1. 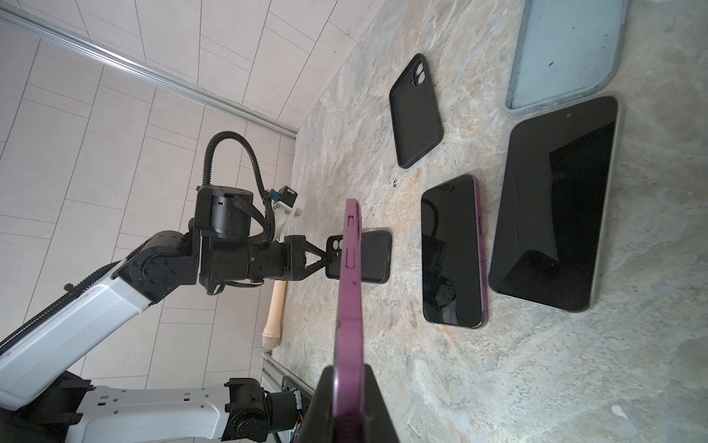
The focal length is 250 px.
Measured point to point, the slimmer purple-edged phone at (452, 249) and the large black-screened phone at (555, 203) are 93 mm apart.
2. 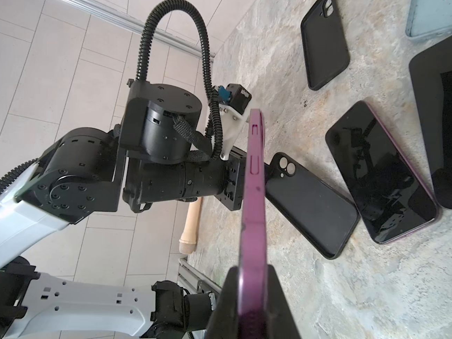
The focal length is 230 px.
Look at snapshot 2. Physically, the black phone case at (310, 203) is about 170 mm in length.
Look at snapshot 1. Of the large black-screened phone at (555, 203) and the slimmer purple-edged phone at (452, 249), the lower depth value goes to the large black-screened phone.
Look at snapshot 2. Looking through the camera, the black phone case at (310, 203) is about 333 mm away.
